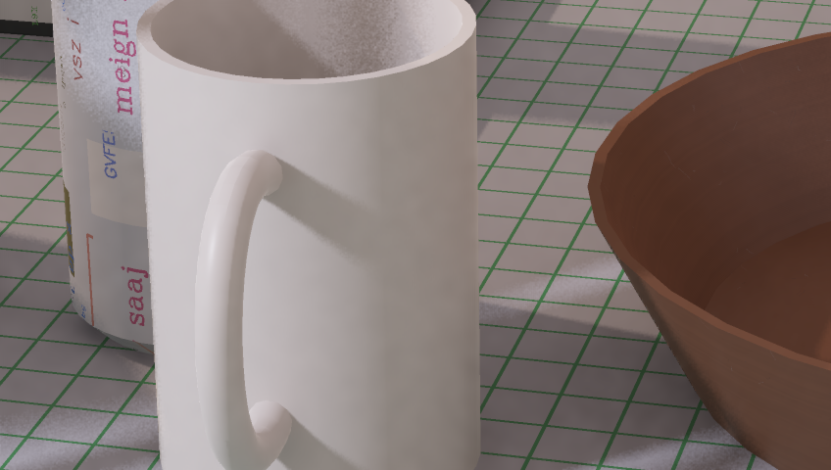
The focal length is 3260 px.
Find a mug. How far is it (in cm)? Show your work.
Position in the image: (313, 232)
Edge pixels: (148, 236), (477, 233)
Span in pixels = √((477 − 148)² + (236 − 233)²) = 329 px
Physical span ≈ 7.2 cm
Distance = focal length × physical span ÷ span in pixels = 3260 × 7.2 ÷ 329 = 71.3 cm
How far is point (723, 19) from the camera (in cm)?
100.9
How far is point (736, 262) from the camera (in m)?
0.830
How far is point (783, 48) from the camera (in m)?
0.858
